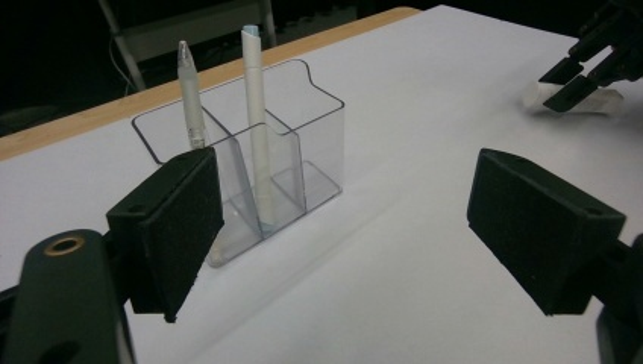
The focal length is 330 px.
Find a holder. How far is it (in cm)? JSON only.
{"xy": [302, 126], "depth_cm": 21.4}
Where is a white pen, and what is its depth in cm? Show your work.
Position in the image: (250, 41)
Edge pixels: (249, 26), (266, 231)
Apparent span = √((266 − 249)² + (231 − 26)²) = 206 px
Physical span ≈ 14.6 cm
Distance = focal length × physical span / apparent span = 330 × 14.6 / 206 = 23.4 cm
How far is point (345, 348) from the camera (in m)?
0.195
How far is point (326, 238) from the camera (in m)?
0.254
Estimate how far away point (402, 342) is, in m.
0.196
